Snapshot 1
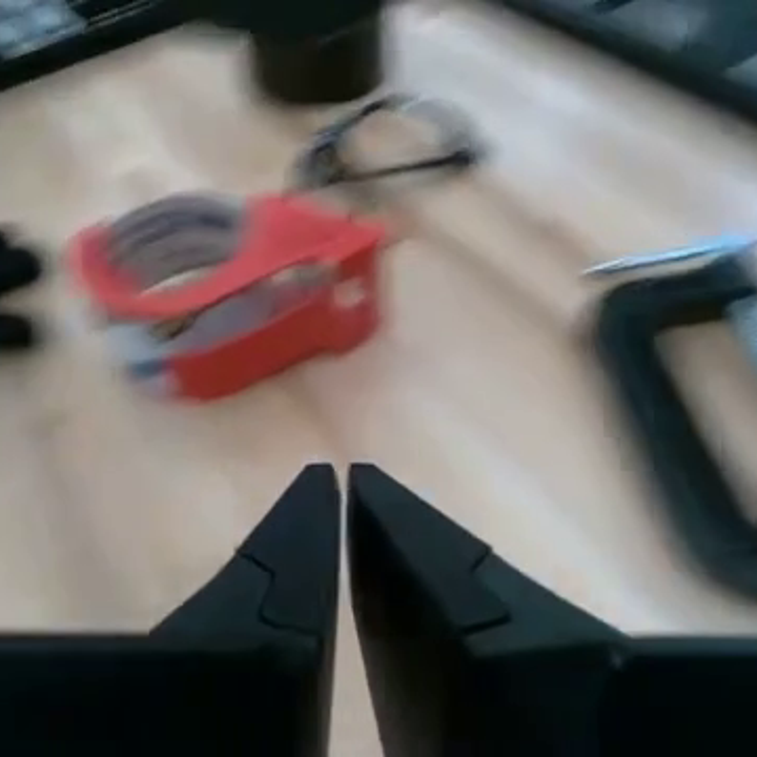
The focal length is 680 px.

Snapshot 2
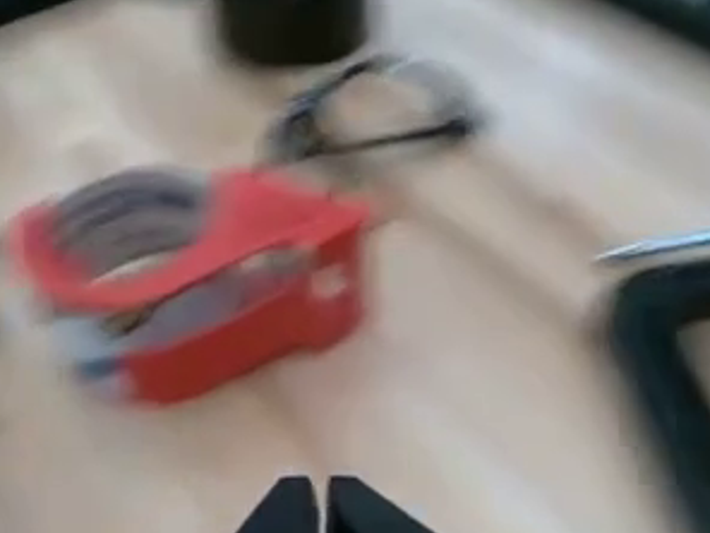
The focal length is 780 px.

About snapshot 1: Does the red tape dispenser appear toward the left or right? left
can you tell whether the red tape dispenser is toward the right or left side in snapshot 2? left
